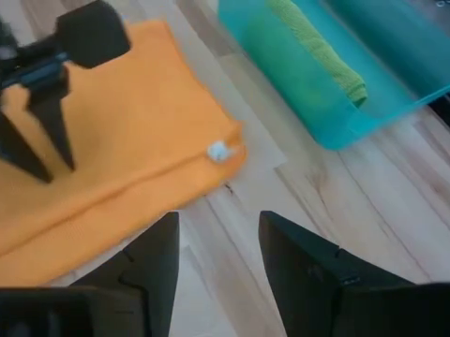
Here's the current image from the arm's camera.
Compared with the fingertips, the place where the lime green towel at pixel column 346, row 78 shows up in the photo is higher.
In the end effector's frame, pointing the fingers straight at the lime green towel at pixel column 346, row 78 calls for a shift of 13.6 centimeters right and 3.7 centimeters up.
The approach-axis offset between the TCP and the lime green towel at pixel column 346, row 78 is 20.2 centimeters.
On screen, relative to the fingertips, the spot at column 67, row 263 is lower.
